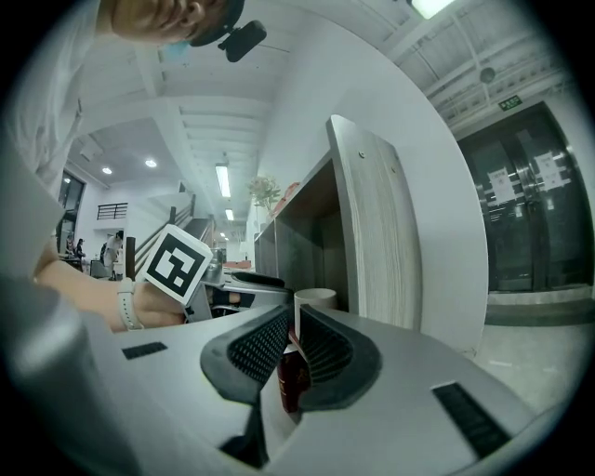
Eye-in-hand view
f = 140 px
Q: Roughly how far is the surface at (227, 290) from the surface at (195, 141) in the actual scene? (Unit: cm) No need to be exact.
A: 257cm.
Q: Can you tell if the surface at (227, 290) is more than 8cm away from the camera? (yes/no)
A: Yes.
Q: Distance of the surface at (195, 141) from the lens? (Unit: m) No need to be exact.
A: 1.63m.
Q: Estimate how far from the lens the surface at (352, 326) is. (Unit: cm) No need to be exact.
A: 7cm.
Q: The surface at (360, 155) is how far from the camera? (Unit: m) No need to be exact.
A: 0.13m.
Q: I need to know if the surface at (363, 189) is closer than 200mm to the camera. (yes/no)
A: Yes.
